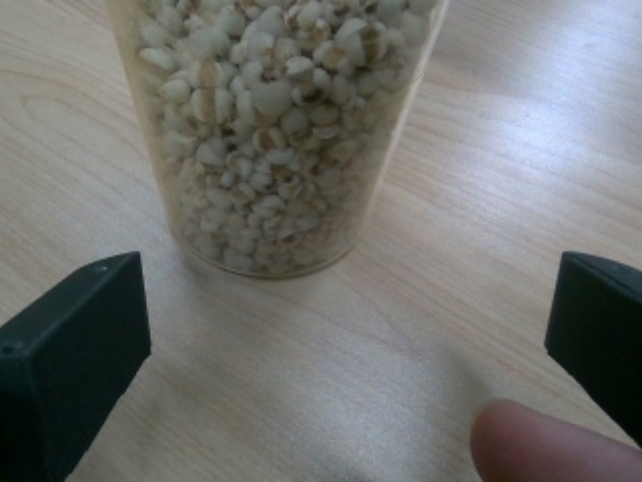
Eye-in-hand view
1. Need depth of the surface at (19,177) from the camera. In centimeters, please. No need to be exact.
Maybe 16 cm.
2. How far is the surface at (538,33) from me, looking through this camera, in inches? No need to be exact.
Looks like 10 in.
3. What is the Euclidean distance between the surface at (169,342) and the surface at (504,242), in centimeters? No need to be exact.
The distance is about 13 cm.
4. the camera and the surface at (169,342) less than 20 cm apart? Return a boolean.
True
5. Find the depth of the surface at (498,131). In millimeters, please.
Looks like 206 mm.
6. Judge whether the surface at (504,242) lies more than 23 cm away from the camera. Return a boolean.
False
